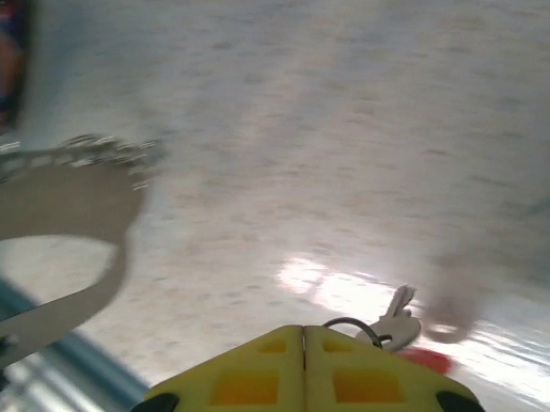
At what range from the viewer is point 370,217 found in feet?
0.504

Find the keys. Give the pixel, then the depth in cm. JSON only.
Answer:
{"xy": [396, 322], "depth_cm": 14.5}

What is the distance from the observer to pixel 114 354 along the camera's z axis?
0.876 feet

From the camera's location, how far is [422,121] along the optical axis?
0.452 ft

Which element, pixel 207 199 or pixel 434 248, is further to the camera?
pixel 207 199

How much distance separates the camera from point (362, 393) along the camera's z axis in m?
0.073

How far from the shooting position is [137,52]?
0.728 ft

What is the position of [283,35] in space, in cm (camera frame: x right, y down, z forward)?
(0.4, -6.9, 16.6)

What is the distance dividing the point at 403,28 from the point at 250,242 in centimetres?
10.8

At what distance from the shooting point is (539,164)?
0.389ft

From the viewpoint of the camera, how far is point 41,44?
279 millimetres

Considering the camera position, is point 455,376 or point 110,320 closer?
point 455,376

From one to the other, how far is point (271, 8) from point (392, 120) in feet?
0.232

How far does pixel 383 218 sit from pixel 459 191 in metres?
0.028

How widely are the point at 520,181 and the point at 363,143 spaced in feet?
0.176

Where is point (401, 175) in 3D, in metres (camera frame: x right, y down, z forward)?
(0.044, -0.011, 0.145)

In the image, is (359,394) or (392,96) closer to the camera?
(359,394)

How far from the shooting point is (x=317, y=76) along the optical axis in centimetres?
16.0
